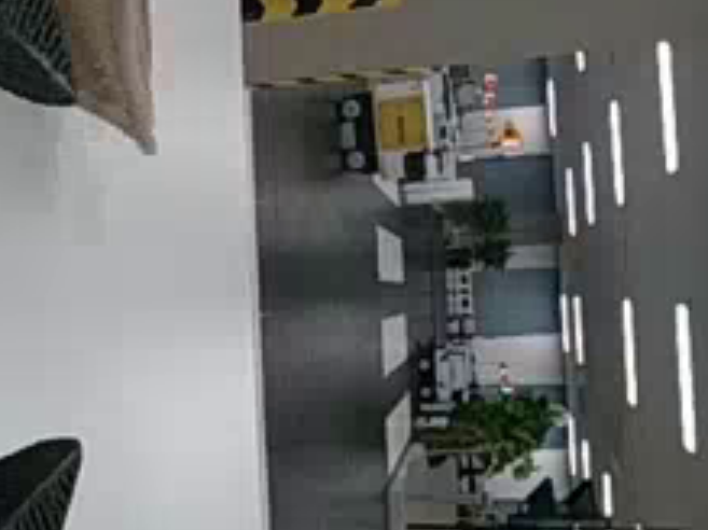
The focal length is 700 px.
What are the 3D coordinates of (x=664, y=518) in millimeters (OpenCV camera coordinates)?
(3190, 2609, 7158)

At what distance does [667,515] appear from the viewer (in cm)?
704.5

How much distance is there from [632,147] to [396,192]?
259.5cm

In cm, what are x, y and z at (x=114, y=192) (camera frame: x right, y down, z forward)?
(-13.8, -4.2, 40.6)

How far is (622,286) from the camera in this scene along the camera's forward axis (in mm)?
8540

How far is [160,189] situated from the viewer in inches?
18.14

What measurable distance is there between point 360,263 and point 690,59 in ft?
10.03

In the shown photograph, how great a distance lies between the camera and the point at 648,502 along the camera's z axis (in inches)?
311.44

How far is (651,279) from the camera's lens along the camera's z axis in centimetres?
718.6

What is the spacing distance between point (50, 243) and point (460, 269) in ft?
41.74

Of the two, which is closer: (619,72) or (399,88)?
(399,88)

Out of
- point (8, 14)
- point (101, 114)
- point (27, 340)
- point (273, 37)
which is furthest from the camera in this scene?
point (273, 37)

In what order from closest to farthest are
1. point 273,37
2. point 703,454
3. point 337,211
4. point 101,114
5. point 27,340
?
point 27,340, point 101,114, point 273,37, point 337,211, point 703,454

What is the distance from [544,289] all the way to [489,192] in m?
2.01

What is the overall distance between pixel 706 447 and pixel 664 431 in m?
1.38

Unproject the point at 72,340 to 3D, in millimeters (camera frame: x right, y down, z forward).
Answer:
(-143, 39, 357)

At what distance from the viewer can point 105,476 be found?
37.8cm

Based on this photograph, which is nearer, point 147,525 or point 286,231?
point 147,525

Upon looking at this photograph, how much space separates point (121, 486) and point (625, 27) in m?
2.60

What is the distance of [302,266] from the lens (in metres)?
3.98

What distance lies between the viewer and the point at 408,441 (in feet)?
26.00

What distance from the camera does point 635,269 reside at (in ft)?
25.73

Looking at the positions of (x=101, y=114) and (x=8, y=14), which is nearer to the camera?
(x=8, y=14)
